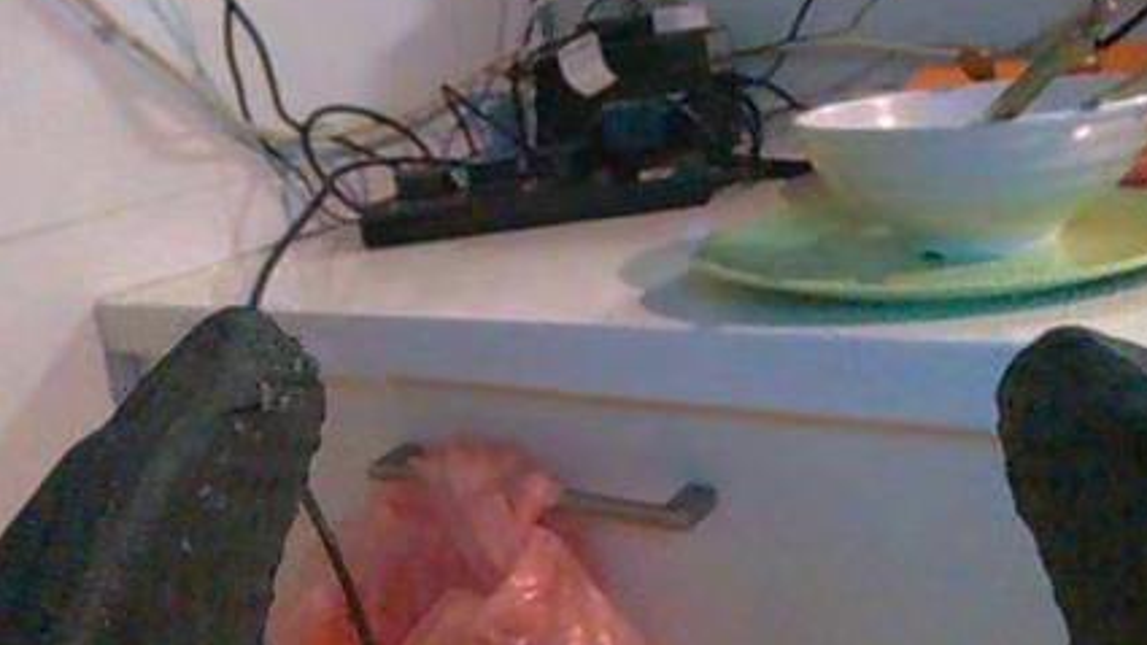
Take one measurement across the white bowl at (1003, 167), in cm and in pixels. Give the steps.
Real span ~ 12.4 cm
Edges: (828, 188), (1139, 152)
Span in the image = sqrt((1139 - 828)**2 + (188 - 152)**2) = 313 px
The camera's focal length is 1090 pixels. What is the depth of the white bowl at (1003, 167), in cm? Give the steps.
Distance from the camera = focal length * real span / span in the image = 1090 * 12.4 / 313 = 43.2 cm
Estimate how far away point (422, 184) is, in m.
0.767
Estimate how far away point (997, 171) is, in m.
0.433
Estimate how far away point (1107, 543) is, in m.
0.083
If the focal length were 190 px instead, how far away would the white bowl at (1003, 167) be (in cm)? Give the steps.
Distance from the camera = focal length * real span / span in the image = 190 * 12.4 / 313 = 7.5 cm
